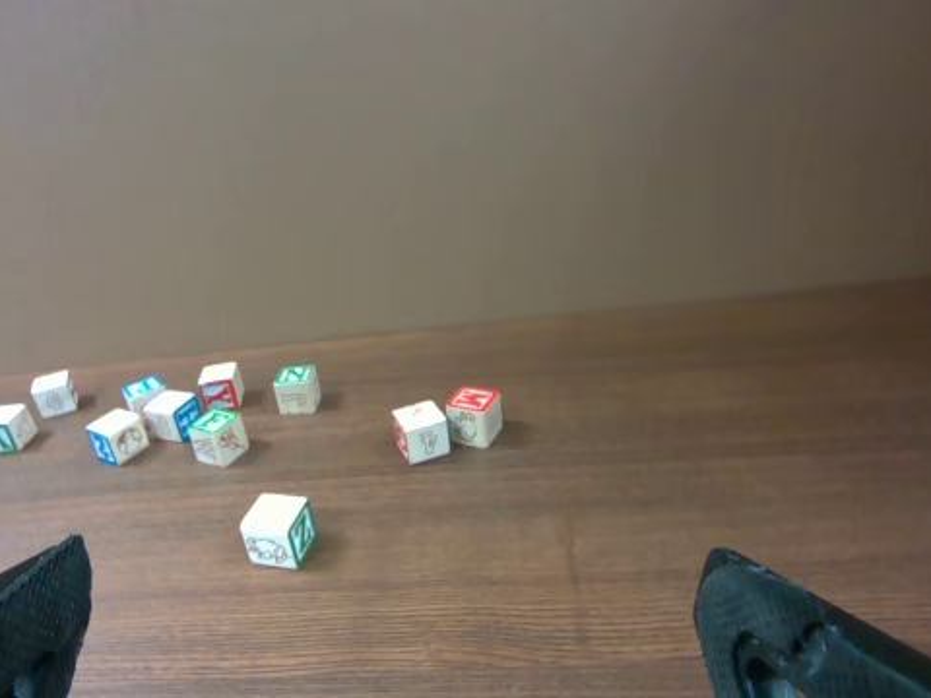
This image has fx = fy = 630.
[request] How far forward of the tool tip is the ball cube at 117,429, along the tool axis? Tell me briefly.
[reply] 33.4 centimeters more.
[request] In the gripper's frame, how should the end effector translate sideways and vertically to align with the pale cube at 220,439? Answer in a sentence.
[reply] The in-plane displacement from the gripper axis to the pale cube at 220,439 amounts to 12.7 centimeters to the left and 17.7 centimeters down.
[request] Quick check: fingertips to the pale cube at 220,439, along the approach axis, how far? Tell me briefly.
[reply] 31.2 centimeters from the fingertips.
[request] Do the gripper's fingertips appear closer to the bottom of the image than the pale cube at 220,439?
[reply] Yes.
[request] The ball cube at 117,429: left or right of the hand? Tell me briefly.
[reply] The ball cube at 117,429? left.
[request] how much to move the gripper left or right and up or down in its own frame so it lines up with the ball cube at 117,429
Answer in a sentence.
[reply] You'd move 21.2 centimeters to the left and 18.3 centimeters down.
